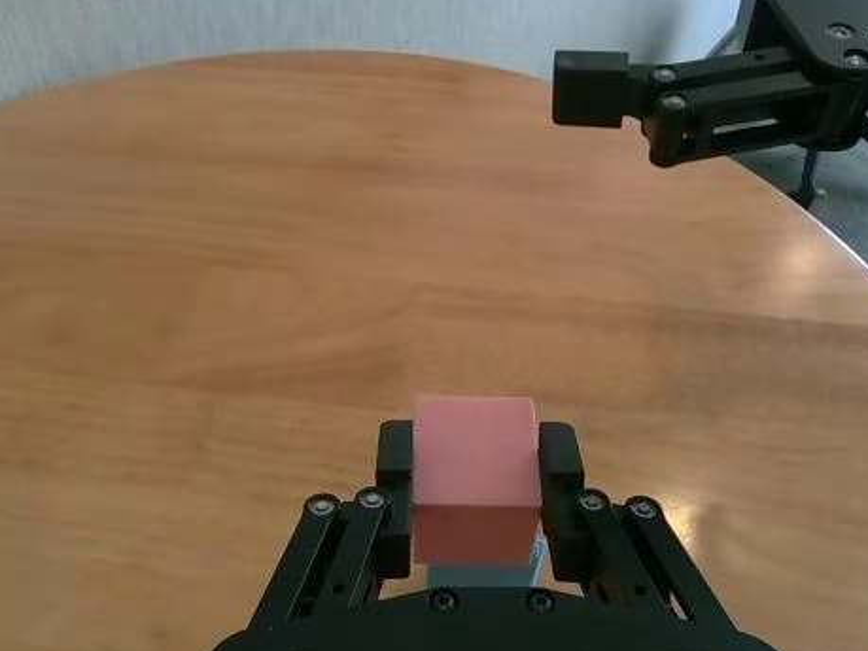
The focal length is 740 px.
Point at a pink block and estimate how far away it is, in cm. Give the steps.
Location: (473, 441)
Edges: (476, 398), (476, 563)
Size in pixels = 563 − 398 = 165 px
True size ≈ 4.0 cm
Depth = focal length × true size ÷ size in pixels = 740 × 4.0 ÷ 165 = 17.9 cm
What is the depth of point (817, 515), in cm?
26.9
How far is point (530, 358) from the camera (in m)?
0.323
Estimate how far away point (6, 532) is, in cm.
25.8
